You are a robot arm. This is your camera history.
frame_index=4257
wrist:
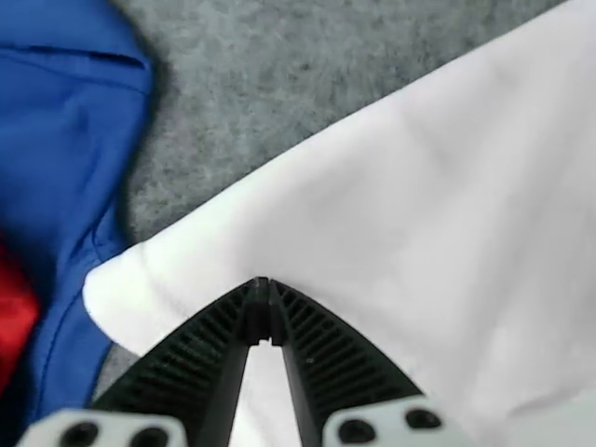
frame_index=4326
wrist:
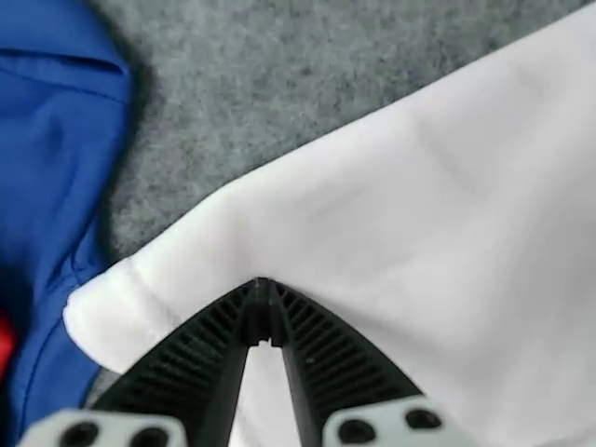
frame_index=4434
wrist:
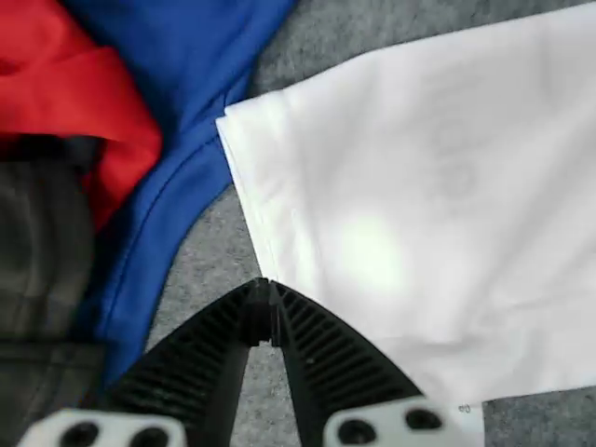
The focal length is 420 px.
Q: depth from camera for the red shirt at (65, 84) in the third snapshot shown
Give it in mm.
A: 119 millimetres
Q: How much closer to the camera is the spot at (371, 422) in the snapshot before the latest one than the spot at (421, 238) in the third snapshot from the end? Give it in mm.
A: 47 millimetres
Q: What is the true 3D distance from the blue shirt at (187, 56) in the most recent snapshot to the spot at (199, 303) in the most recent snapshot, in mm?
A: 96 millimetres
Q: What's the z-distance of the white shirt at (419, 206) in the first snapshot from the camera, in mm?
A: 119 millimetres
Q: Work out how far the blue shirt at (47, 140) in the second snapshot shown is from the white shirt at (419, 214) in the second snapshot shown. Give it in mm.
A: 99 millimetres
